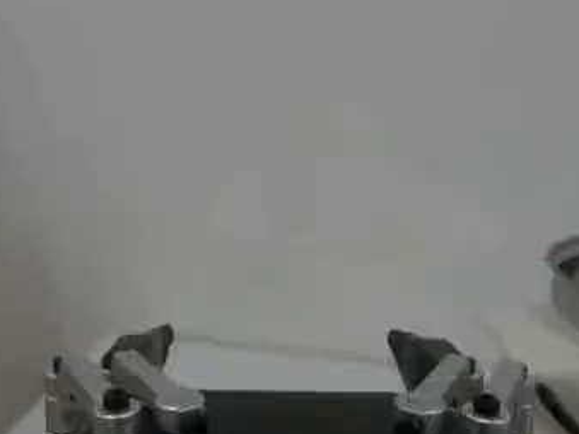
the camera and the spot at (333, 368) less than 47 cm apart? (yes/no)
no
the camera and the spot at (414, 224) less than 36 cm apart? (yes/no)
no
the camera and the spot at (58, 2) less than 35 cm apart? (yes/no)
no
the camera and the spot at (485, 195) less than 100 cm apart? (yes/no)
yes
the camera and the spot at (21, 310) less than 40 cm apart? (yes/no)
no
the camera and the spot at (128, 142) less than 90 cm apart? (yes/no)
yes
